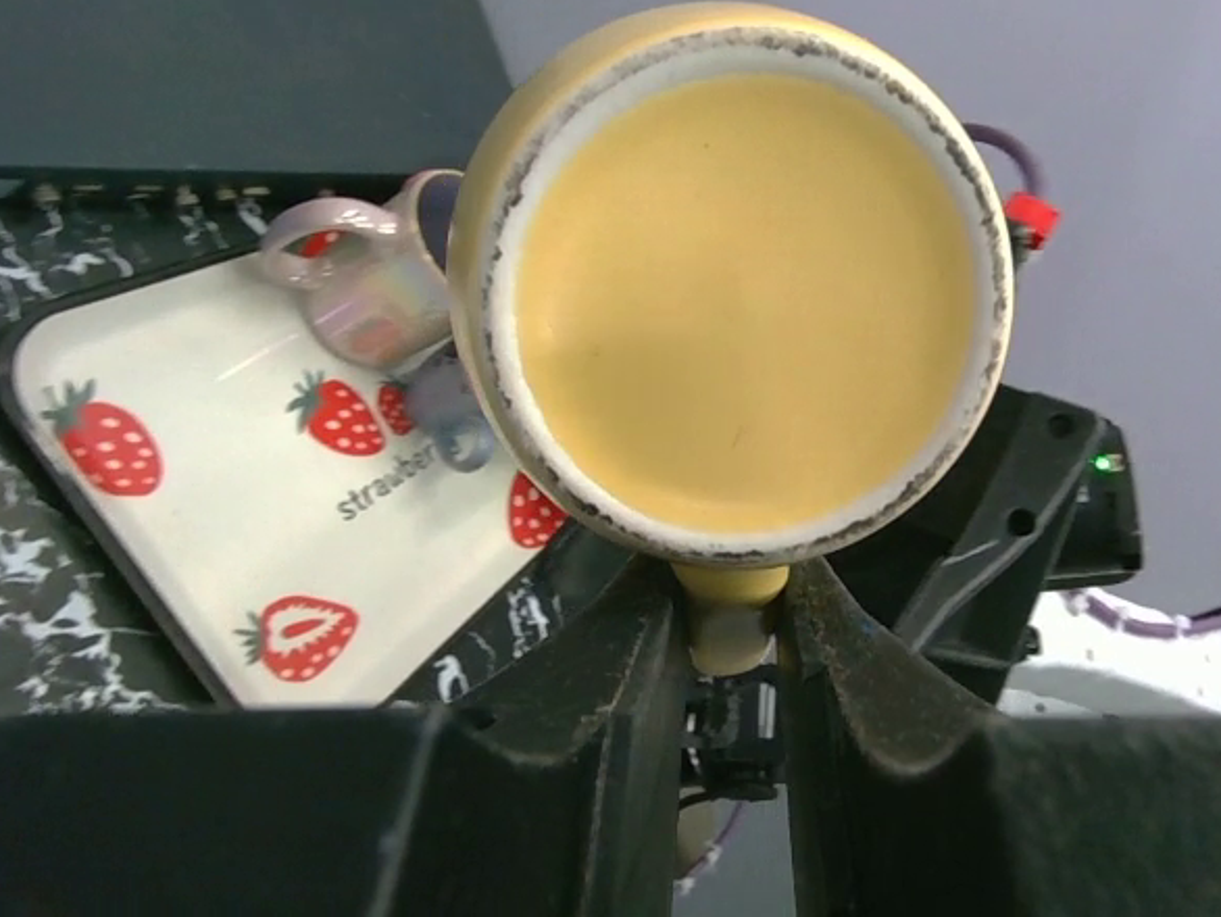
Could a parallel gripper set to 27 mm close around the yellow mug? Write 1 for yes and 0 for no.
0
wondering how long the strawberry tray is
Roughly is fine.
265 mm
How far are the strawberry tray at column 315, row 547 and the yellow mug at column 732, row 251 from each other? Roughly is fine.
497 mm
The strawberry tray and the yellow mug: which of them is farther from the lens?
the strawberry tray
